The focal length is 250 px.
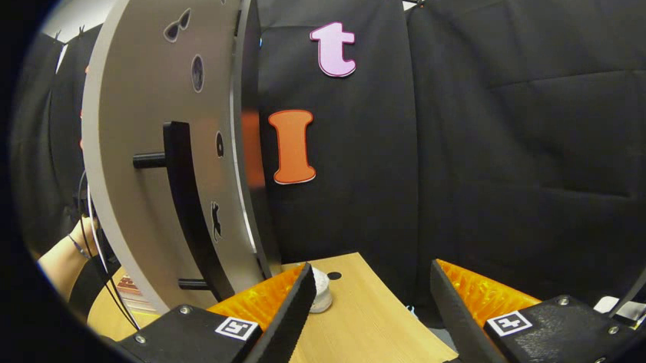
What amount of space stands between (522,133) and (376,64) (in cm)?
33.8

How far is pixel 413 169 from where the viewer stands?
0.520 m

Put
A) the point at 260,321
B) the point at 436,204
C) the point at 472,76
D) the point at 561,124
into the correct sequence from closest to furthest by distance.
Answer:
the point at 260,321
the point at 561,124
the point at 472,76
the point at 436,204

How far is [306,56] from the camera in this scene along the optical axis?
43.0 cm

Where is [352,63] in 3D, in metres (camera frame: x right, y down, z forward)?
(0.054, -0.276, 0.450)

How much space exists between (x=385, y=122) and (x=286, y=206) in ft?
0.931

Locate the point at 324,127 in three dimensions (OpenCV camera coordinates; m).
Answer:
(0.001, -0.121, 0.471)

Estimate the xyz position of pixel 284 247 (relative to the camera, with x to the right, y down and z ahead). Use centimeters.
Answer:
(-8.5, 15.9, 50.4)

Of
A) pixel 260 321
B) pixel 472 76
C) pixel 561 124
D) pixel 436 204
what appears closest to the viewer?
pixel 260 321

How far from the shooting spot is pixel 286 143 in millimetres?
460

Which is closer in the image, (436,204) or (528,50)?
(528,50)

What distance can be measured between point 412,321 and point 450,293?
206 mm

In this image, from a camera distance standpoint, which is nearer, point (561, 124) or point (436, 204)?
point (561, 124)

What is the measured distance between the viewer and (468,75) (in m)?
0.347

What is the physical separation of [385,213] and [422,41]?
1.503 feet

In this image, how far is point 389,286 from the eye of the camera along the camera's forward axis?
58.0 cm

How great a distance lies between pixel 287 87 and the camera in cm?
43.9

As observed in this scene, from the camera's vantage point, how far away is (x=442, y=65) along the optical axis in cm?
40.3

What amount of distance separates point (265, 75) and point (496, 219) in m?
0.522

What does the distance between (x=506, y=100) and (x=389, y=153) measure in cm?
27.1

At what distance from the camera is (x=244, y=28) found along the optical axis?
0.179 meters

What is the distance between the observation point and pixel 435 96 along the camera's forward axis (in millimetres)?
440

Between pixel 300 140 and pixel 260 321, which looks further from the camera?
pixel 300 140
